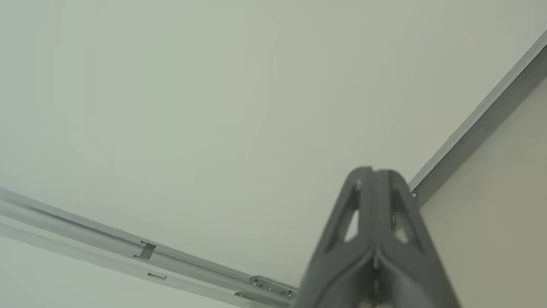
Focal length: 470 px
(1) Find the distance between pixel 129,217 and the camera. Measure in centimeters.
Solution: 109.5 centimeters
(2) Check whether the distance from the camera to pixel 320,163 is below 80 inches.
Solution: yep
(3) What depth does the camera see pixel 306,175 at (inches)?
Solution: 38.3 inches
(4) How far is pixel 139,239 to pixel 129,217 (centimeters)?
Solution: 6.2 centimeters
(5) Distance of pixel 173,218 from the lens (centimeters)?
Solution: 108.6 centimeters
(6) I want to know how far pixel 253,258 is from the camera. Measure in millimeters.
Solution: 1145 millimeters
